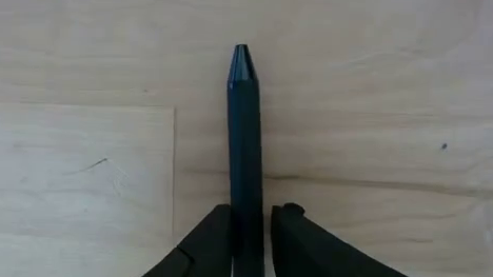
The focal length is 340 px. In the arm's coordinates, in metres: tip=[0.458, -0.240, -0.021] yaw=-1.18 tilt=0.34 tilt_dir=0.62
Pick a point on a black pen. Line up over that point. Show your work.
Black pen: at (244, 161)
Spot straight below the gripper: (248, 213)
Gap right in the picture ≈ -0.001 m
Gap up in the picture ≈ 0.018 m
Picture right, in the arm's axes = (cos(yaw), sin(yaw)) = (cos(-1.18), sin(-1.18)) = (0.381, -0.925)
Picture up, in the arm's axes = (-sin(yaw), cos(yaw)) = (0.925, 0.381)
Move = gap right × picture right + gap up × picture up = -0.001 × (0.381, -0.925) + 0.018 × (0.925, 0.381) = (0.016, 0.008) m
New position = tip + move = (0.458, -0.240) + (0.016, 0.008) = (0.474, -0.232) m
Length of the move = √(0.016² + 0.008²) = 0.018 m
Already lined up (within 0.02 m)? 0.018 < 0.02, so yes
